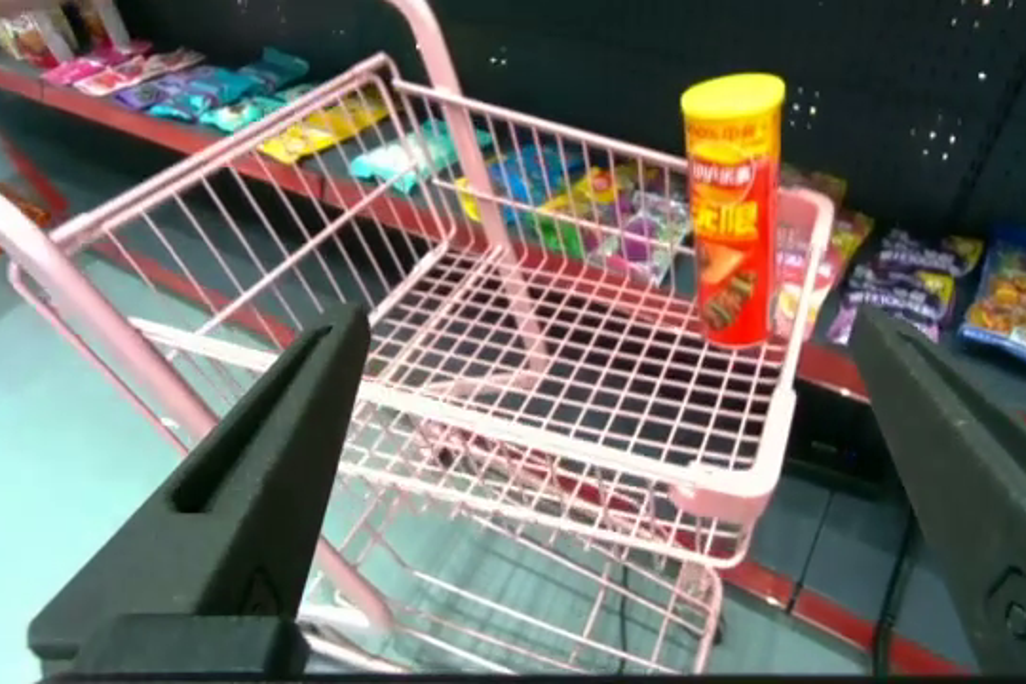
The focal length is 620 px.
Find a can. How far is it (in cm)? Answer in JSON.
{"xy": [738, 209], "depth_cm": 45.1}
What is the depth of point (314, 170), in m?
0.991
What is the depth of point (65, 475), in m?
1.268
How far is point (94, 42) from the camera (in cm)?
145.9
